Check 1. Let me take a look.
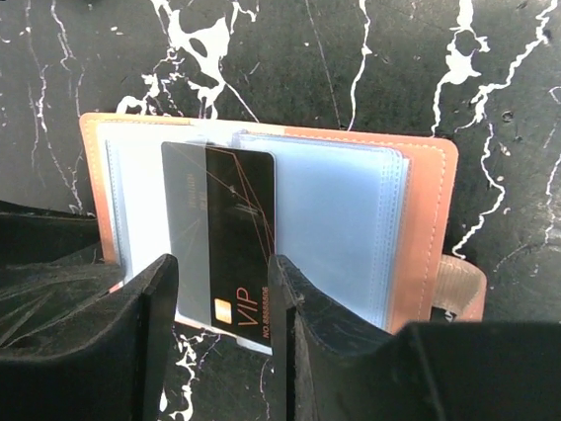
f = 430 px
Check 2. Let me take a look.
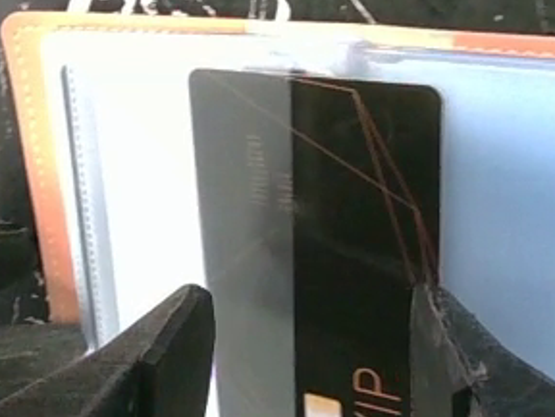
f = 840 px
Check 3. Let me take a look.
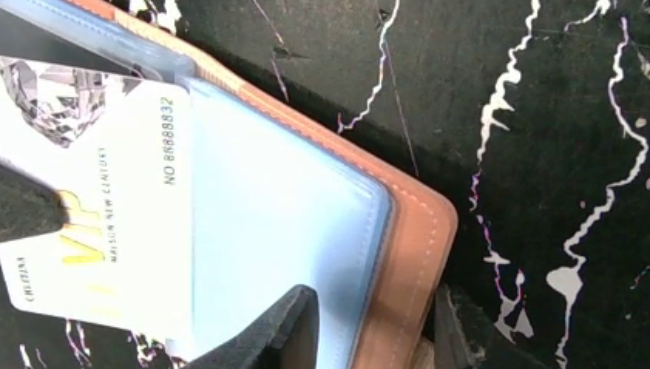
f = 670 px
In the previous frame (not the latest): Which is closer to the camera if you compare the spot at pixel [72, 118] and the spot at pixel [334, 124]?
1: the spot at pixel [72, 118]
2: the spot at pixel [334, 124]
2
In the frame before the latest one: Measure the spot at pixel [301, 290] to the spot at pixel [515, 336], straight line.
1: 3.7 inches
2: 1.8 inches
2
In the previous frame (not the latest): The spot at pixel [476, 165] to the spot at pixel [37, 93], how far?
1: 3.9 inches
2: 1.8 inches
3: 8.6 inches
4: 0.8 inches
1
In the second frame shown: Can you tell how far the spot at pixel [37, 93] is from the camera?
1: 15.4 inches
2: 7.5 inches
2
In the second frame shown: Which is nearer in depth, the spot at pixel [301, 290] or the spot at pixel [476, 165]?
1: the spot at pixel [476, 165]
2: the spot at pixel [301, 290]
1
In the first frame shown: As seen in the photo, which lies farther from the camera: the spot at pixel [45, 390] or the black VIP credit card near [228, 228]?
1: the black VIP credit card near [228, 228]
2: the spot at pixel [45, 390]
1
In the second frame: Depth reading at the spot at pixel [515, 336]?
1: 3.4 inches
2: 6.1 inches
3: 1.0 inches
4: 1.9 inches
2
